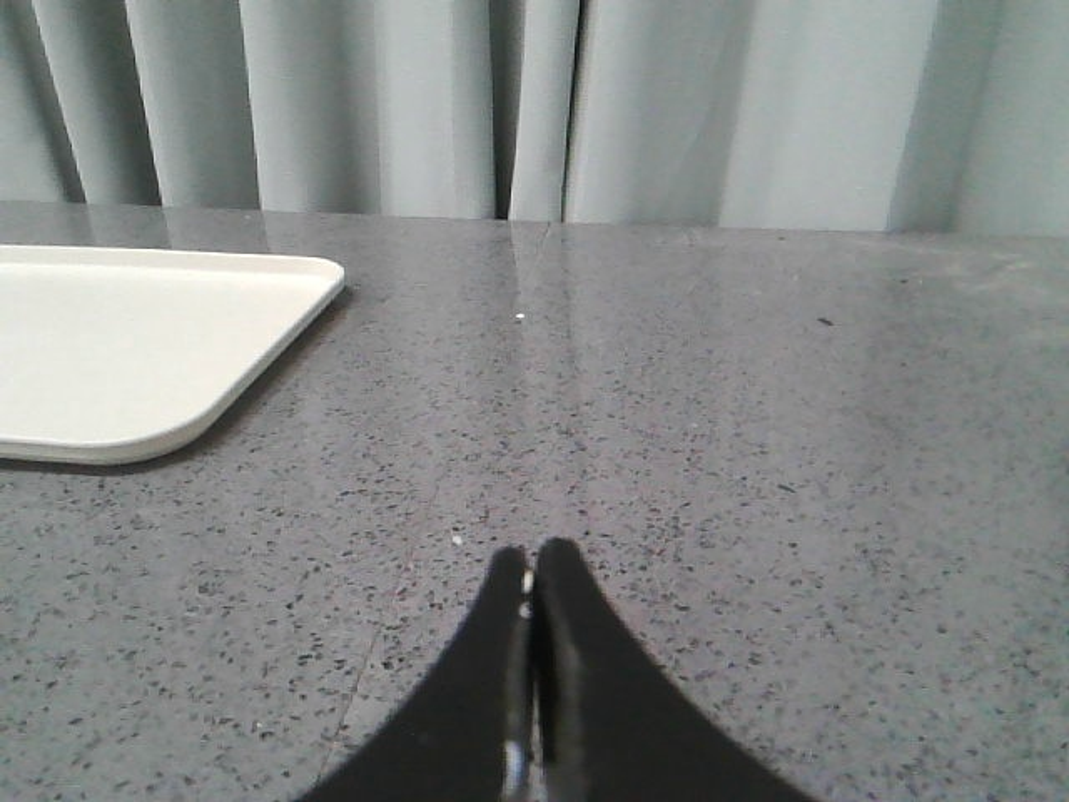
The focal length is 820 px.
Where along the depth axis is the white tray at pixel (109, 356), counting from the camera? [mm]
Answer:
~387 mm
